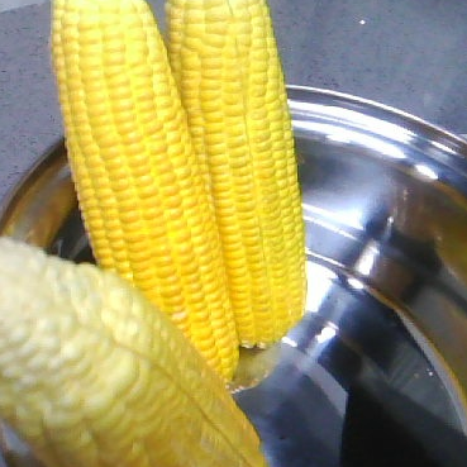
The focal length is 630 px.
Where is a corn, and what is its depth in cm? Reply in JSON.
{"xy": [114, 399], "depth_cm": 13.4}
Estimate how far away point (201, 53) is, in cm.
23.2
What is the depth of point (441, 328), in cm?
29.6
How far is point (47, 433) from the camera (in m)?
0.13
